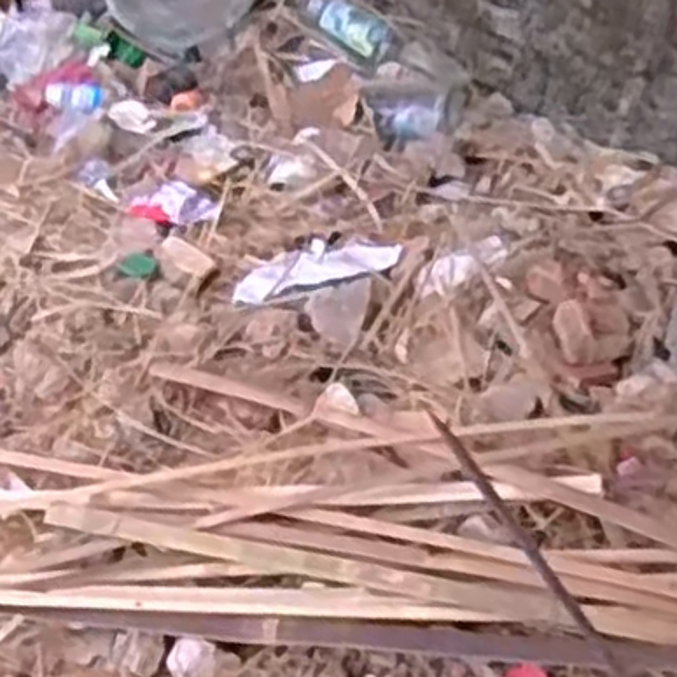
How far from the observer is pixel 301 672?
97.6cm

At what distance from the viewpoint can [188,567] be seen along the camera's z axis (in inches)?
40.70

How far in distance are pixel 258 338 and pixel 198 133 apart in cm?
40.6

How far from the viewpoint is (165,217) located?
4.687ft

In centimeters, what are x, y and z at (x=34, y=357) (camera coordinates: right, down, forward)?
(-32.6, 2.3, 128.4)

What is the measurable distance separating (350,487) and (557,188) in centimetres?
54.5

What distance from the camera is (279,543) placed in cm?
101.5

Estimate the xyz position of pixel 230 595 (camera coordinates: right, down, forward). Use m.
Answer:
(-0.094, 0.224, 1.013)

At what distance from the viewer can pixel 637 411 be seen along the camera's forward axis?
1.127 metres

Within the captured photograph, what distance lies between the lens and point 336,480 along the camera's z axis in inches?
42.38

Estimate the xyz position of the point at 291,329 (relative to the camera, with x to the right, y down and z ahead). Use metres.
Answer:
(-0.050, -0.007, 1.271)

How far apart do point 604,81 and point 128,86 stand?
0.638 metres

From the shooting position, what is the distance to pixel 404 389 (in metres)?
1.183

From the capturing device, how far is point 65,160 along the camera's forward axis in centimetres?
152.4

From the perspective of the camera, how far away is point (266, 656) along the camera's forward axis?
98.1 cm
